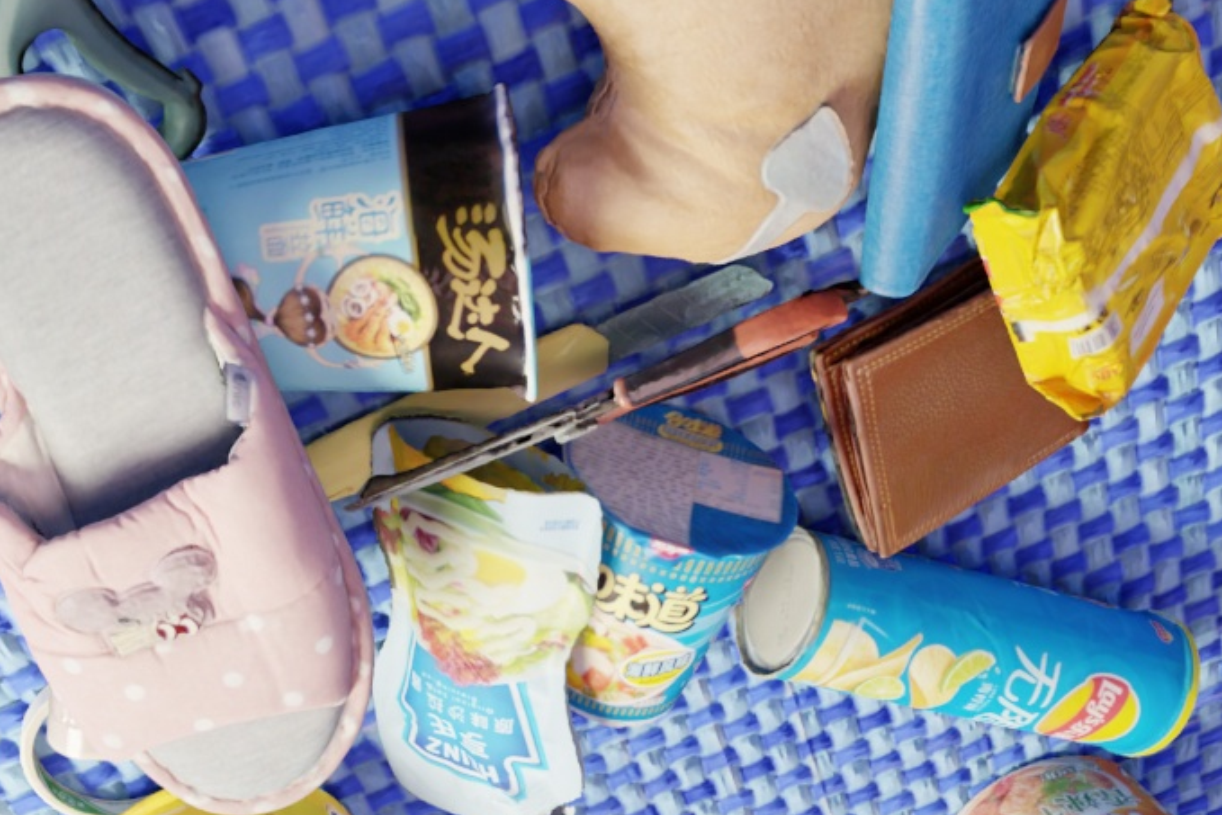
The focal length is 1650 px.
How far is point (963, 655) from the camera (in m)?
0.72
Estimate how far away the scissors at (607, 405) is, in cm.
60.2
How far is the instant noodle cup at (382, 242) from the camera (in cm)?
57.4
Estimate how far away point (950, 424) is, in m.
0.67
